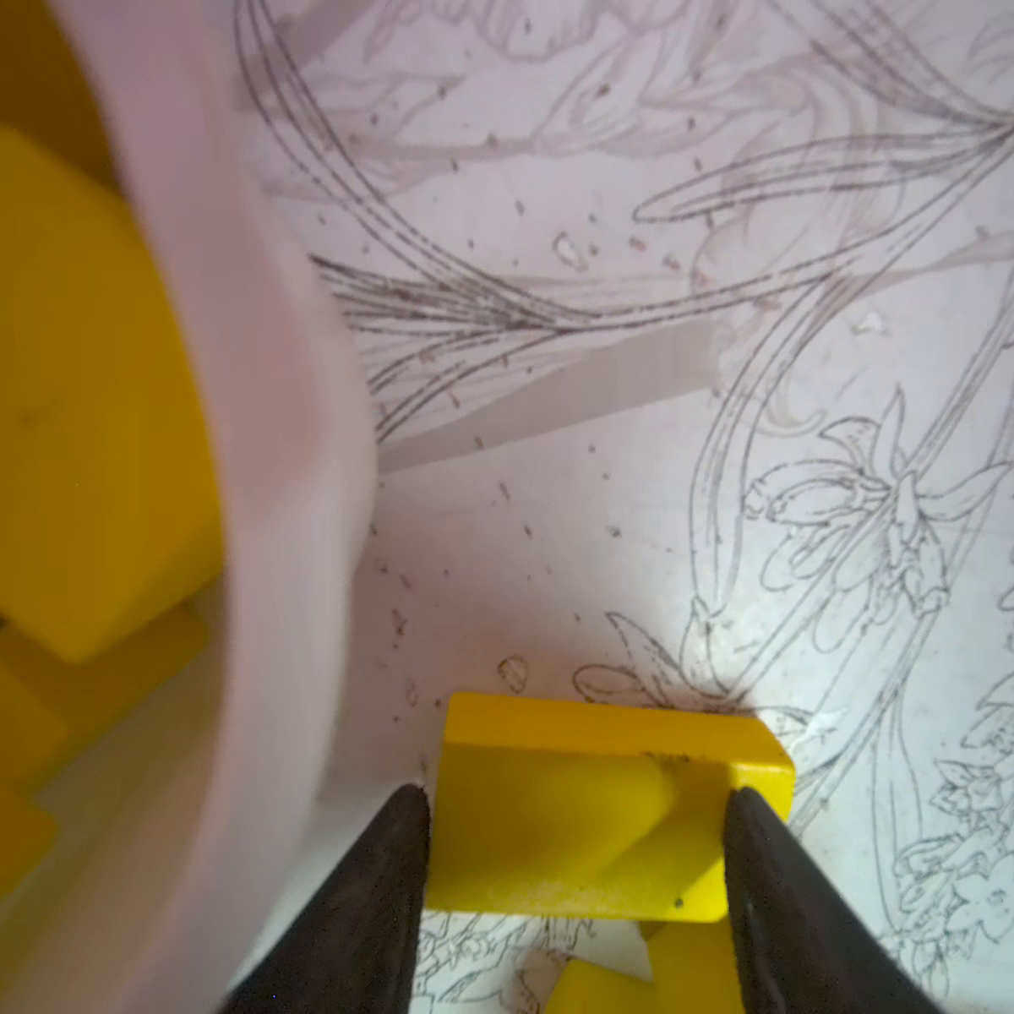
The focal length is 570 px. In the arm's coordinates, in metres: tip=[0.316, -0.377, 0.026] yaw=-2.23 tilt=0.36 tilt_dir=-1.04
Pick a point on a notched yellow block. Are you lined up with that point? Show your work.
Notched yellow block: at (571, 748)
Spot straight below the gripper: (581, 819)
Offset right in the picture ≈ -0.001 m
Offset up in the picture ≈ 0.013 m
Picture right, in the arm's axes = (cos(yaw), sin(yaw)) = (cos(-2.23), sin(-2.23)) = (-0.612, -0.790)
Picture up, in the arm's axes = (-sin(yaw), cos(yaw)) = (0.790, -0.612)
Move = offset right × picture right + offset up × picture up = -0.001 × (-0.612, -0.790) + 0.013 × (0.790, -0.612) = (0.011, -0.007) m
New position = tip + move = (0.316, -0.377) + (0.011, -0.007) = (0.327, -0.384) m
Distance to move = √(0.011² + (-0.007)²) = 0.013 m
Lined up (within 0.02 m)? 0.013 < 0.02, so yes
